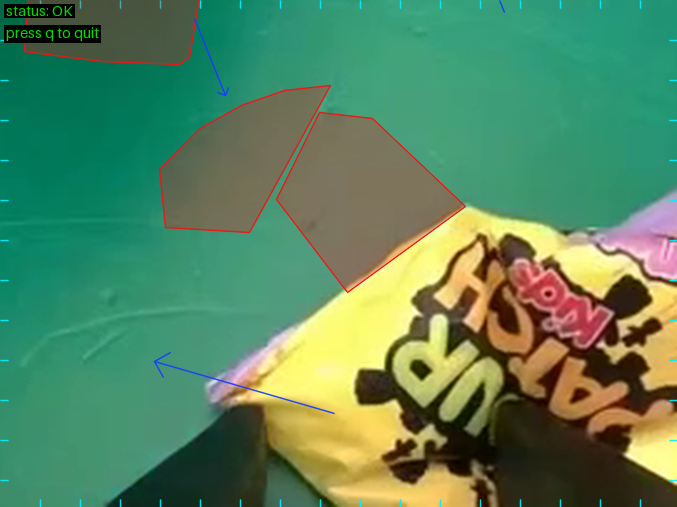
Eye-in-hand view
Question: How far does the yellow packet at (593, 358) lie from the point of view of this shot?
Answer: That's 4 inches.

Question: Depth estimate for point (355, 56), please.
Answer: Approximately 5 inches.

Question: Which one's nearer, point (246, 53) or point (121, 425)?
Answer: point (121, 425)

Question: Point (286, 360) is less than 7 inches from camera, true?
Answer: yes

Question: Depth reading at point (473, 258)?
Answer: Estimated at 4 inches.

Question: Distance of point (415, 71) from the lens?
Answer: That's 5 inches.

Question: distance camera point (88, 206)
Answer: Estimated at 5 inches.

